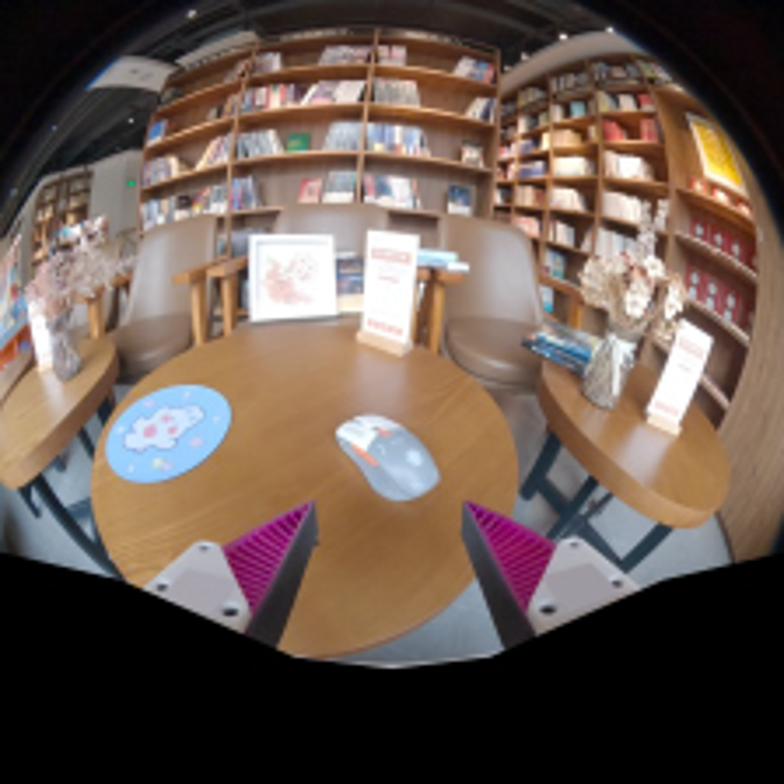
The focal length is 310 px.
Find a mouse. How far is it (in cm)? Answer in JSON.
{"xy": [393, 460], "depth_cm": 29.4}
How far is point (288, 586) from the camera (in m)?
0.092
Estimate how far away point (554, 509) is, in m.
0.841
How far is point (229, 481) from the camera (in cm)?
28.0
